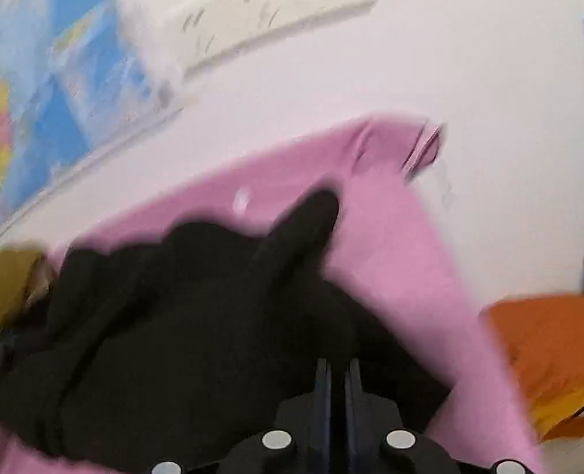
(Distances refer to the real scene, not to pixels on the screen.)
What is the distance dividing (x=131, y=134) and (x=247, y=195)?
19.7 centimetres

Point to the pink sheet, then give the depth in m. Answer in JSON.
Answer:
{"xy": [390, 254], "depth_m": 0.263}

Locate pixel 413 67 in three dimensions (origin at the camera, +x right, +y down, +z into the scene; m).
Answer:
(0.145, -0.220, 0.400)

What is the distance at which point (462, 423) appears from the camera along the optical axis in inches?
5.26

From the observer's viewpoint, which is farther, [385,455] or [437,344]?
[437,344]

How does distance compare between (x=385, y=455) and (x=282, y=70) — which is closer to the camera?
(x=385, y=455)

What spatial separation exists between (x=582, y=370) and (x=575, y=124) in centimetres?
40.6

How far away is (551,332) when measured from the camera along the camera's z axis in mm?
499

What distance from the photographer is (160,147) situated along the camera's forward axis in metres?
0.480

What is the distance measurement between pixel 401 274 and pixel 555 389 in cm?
45.9

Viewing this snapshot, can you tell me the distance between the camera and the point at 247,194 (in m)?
0.485

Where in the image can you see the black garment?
(171,336)

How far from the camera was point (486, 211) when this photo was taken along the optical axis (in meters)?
0.491

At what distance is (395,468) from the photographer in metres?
0.063

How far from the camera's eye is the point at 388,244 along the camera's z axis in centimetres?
27.5

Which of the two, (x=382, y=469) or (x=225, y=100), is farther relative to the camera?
(x=225, y=100)

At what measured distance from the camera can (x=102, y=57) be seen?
409mm

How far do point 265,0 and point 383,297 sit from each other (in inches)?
14.71

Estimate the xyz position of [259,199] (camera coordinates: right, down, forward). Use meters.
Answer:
(-0.045, -0.051, 0.481)
